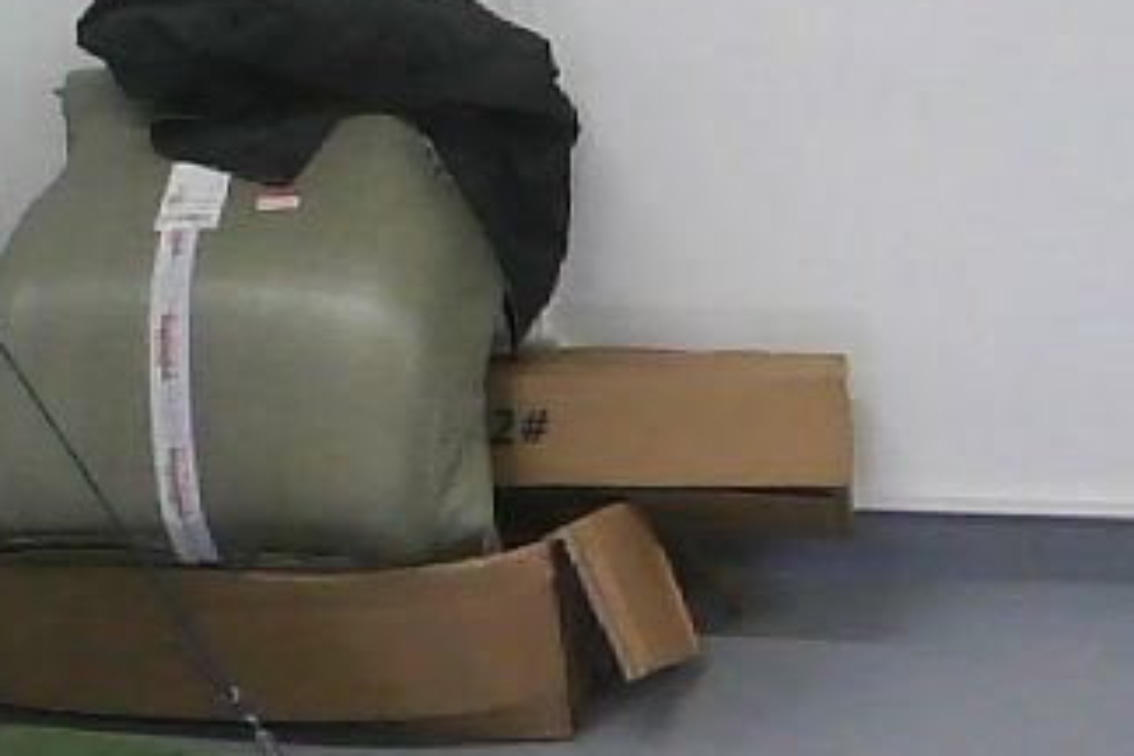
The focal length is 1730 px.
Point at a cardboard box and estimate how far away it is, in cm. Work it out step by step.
Pixel: (722, 442)
Opposite edges: (667, 527), (672, 352)
Size in pixels = √((672 − 667)² + (527 − 352)²) = 175 px
True size ≈ 23.7 cm
Distance = focal length × true size / size in pixels = 1730 × 23.7 / 175 = 234.3 cm
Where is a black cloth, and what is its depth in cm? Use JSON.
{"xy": [257, 33], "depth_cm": 200.5}
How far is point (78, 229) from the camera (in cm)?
197.3
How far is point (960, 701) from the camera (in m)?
2.137
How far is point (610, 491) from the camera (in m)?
2.156
